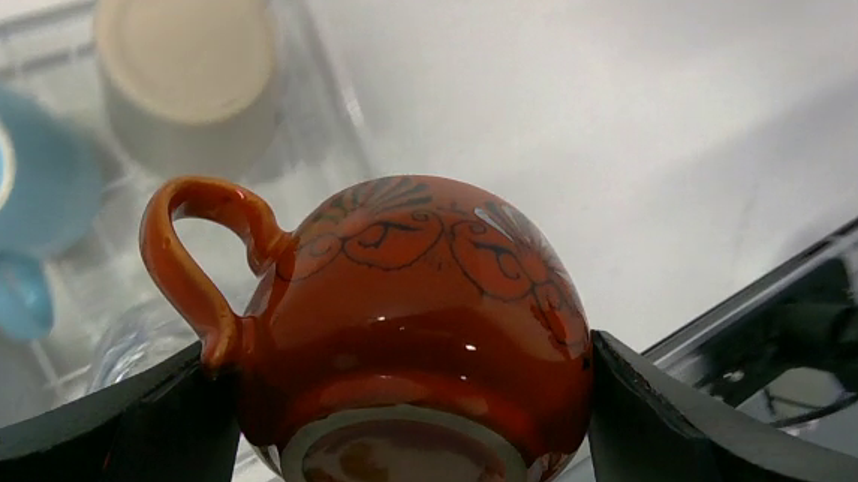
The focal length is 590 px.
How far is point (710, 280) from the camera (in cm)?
53.1
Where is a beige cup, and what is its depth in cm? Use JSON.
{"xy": [181, 27], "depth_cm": 20.2}
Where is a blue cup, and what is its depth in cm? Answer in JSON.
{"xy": [35, 184], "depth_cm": 22.2}
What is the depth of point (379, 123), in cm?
40.8
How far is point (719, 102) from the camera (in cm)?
52.2
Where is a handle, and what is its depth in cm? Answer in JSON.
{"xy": [8, 288], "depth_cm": 23.5}
